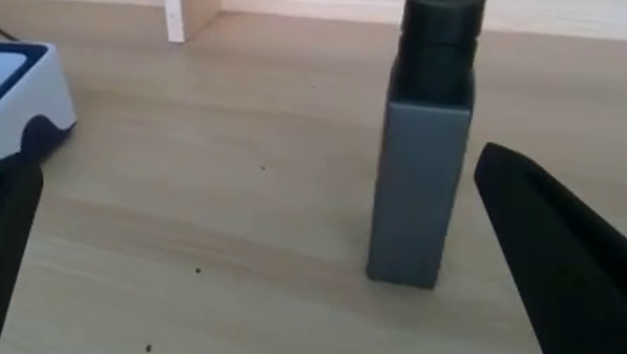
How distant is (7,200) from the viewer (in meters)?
0.095

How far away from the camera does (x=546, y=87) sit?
0.483m

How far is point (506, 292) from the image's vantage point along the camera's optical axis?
0.298 metres

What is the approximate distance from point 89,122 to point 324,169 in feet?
0.627

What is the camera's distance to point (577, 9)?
0.557 meters

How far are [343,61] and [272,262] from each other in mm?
269

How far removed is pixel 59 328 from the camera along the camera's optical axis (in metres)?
0.259

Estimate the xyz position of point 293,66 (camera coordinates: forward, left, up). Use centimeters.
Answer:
(51.3, 2.0, 9.7)

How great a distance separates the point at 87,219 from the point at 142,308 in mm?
84

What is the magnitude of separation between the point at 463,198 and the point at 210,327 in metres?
0.174

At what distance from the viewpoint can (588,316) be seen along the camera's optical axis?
9.2 centimetres

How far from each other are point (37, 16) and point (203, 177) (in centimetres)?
41.7

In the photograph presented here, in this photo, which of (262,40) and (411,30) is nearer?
(411,30)

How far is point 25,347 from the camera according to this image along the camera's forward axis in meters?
0.249

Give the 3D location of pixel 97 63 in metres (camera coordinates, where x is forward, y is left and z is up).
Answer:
(0.524, 0.207, 0.109)

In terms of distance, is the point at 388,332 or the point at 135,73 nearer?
the point at 388,332

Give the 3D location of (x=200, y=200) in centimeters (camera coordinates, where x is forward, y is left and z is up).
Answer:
(34.6, 7.1, -1.5)

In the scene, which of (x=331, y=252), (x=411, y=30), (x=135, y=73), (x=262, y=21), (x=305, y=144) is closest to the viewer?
(x=411, y=30)

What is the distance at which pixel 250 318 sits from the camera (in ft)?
0.894

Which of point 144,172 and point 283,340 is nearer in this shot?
point 283,340

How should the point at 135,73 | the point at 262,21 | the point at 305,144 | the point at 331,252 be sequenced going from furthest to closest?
1. the point at 262,21
2. the point at 135,73
3. the point at 305,144
4. the point at 331,252

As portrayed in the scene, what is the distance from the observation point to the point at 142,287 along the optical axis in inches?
11.19

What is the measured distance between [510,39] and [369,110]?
0.639 ft
